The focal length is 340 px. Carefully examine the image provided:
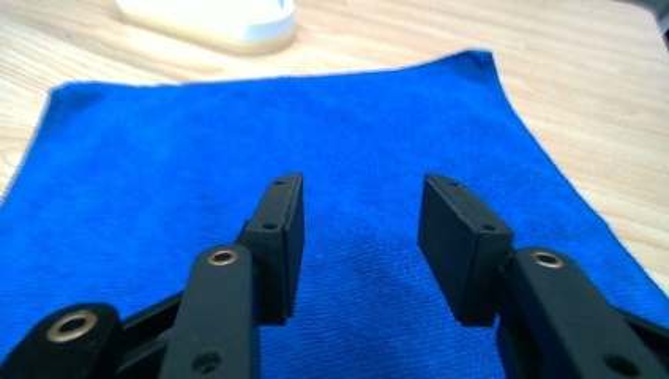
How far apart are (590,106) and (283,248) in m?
0.273

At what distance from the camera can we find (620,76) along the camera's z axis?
0.277 m

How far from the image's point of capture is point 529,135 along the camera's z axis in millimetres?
219

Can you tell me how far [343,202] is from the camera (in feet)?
0.584

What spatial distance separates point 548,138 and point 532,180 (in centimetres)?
4.8

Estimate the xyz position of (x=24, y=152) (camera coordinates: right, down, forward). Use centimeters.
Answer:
(-17.4, -2.1, 19.1)

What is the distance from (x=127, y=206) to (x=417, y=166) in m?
0.155

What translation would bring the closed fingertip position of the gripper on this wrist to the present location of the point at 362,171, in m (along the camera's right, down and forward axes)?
(0.007, -0.017, 0.080)

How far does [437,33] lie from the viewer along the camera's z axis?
1.010 ft

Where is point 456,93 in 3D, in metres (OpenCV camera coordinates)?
(0.088, -0.068, 0.244)

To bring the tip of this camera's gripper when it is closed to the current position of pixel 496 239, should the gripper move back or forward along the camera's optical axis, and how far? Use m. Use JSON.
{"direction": "back", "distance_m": 0.040}

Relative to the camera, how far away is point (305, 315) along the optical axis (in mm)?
141

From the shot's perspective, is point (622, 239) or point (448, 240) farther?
point (622, 239)

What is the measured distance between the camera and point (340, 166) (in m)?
0.194

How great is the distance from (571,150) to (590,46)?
16.3 cm

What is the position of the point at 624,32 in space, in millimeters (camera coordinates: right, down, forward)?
(282, -153, 332)

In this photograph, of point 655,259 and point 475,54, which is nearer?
point 655,259

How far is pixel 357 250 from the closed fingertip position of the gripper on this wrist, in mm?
53

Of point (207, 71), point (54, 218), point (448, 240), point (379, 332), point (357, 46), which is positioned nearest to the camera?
point (448, 240)

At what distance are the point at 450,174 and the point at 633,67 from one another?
230 mm

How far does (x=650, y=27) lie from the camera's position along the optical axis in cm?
34.0

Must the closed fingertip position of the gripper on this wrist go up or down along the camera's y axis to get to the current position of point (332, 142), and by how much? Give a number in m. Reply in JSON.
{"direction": "up", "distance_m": 0.034}

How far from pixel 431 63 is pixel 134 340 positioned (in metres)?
0.264

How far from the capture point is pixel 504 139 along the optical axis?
0.215m

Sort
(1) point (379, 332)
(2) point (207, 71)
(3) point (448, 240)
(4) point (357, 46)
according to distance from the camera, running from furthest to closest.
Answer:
(4) point (357, 46)
(2) point (207, 71)
(1) point (379, 332)
(3) point (448, 240)

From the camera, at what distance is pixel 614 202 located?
189mm
